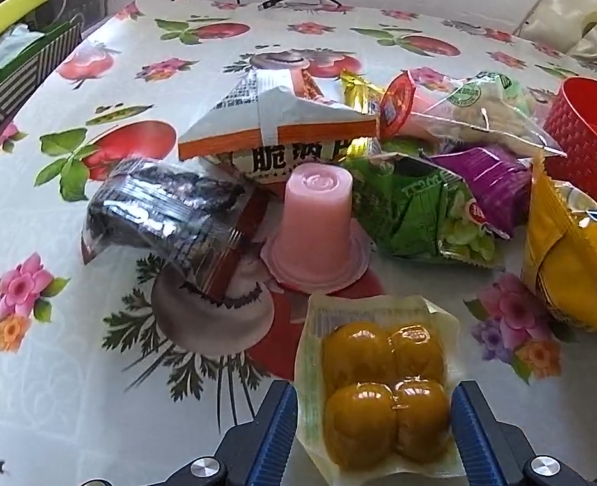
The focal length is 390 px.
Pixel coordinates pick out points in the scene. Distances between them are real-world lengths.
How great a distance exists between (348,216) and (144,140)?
0.165 metres

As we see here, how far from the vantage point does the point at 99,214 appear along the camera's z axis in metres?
0.159

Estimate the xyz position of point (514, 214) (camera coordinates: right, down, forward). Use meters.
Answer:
(0.103, -0.016, 0.170)

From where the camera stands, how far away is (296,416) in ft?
0.371

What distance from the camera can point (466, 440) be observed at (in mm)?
90

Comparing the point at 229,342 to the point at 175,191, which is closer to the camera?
the point at 229,342

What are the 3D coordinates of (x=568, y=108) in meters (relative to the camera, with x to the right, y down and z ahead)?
(0.167, -0.094, 0.200)

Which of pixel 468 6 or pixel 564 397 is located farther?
pixel 468 6

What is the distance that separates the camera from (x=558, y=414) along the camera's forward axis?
124 millimetres

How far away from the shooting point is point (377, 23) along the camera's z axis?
45.3 centimetres

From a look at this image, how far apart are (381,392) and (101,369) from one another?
11.1cm

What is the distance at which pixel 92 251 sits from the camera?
17.9 centimetres

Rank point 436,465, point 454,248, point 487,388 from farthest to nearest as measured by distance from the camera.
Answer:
point 454,248
point 487,388
point 436,465

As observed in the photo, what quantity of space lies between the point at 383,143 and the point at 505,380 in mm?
159

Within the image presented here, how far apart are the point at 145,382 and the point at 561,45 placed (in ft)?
2.396

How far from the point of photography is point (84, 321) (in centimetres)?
15.5

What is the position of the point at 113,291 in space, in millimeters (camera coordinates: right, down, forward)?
(-86, 19, 166)

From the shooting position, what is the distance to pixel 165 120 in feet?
0.863

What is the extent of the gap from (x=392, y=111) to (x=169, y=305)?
169mm

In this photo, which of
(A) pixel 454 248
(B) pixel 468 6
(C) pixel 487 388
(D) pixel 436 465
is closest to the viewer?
(D) pixel 436 465

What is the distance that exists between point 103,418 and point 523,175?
22.3cm

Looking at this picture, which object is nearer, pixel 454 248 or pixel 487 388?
pixel 487 388

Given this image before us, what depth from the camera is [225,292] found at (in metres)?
0.166
